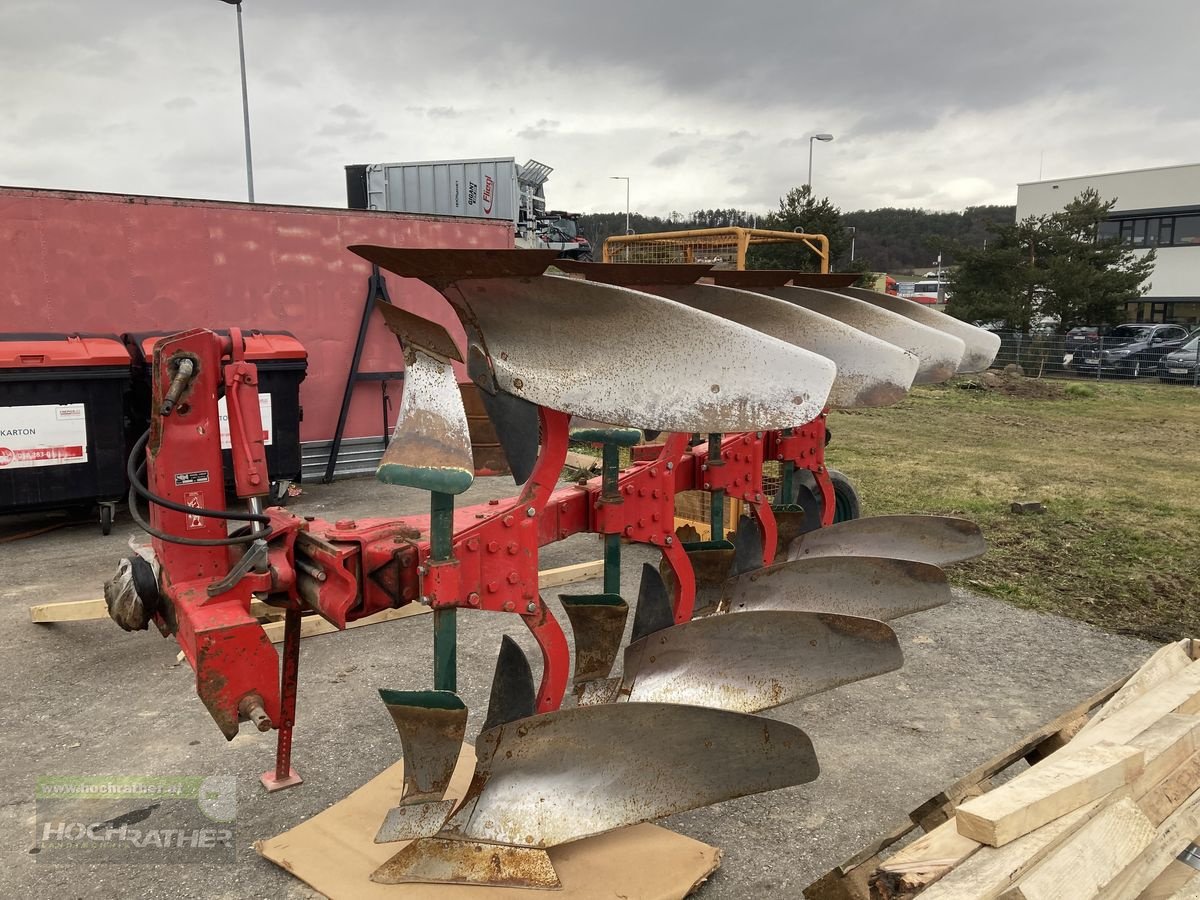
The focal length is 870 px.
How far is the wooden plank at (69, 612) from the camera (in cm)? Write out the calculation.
Edge pixels: (30, 615), (106, 609)
Real size ~ 37.8 cm
Apparent size = sqrt((106 - 30)**2 + (615 - 609)**2) = 76 px
Depth = focal length * real size / apparent size = 870 * 37.8 / 76 = 432.7 cm
